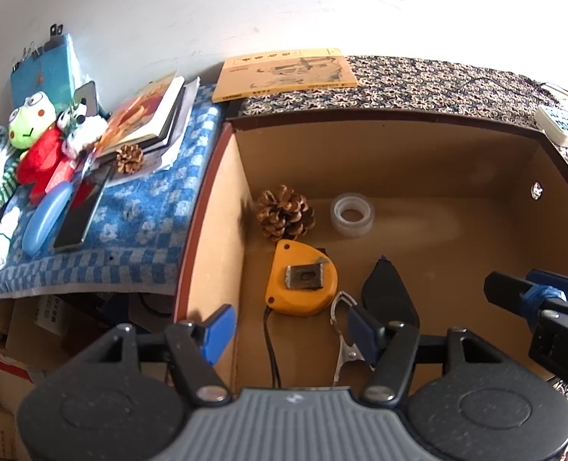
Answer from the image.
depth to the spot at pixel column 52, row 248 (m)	0.344
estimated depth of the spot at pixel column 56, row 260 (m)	0.332
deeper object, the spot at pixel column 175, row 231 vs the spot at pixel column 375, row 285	spot at pixel column 175, row 231
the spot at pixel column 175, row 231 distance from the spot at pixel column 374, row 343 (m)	0.283
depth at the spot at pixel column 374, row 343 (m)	0.098
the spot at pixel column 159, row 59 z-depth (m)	0.531
